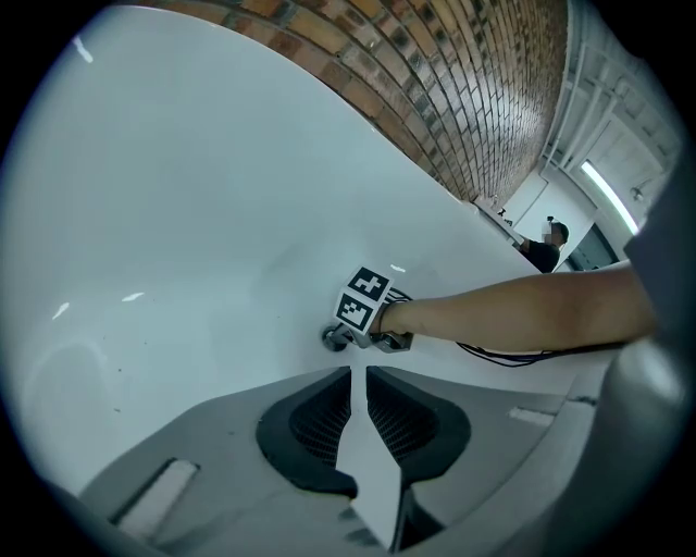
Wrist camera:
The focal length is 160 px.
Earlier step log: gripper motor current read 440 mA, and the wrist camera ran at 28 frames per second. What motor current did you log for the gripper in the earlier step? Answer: I logged a gripper motor current of 440 mA.
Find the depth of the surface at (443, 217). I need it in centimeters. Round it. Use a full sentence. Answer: The photo places the surface at (443, 217) at a depth of 39 centimetres.
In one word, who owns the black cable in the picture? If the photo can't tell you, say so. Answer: Unknown
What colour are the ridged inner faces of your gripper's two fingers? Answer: The ridged inner faces of my fingers are black.
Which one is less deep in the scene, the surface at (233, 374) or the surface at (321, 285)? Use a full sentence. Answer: In this photo, of the surface at (233, 374) and the surface at (321, 285), the one closer to the camera is the surface at (233, 374).
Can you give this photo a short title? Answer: Reaching across a white surface
